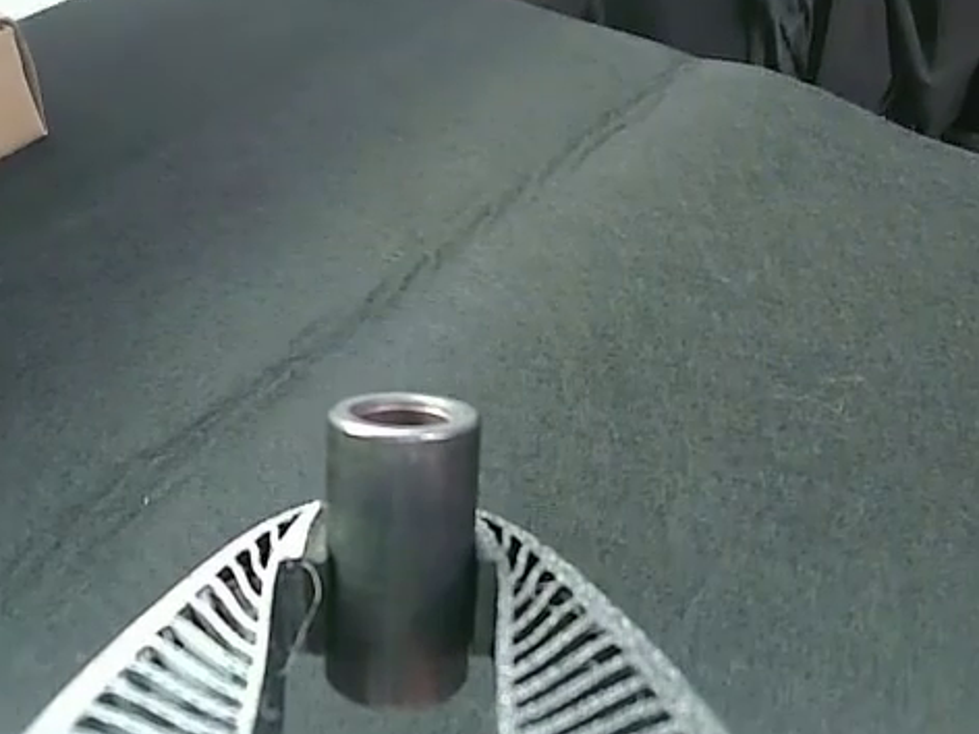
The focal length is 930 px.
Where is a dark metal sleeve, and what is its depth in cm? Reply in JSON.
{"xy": [403, 450], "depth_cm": 11.5}
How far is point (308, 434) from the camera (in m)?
0.29
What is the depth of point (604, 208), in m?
0.37
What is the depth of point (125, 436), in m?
0.29
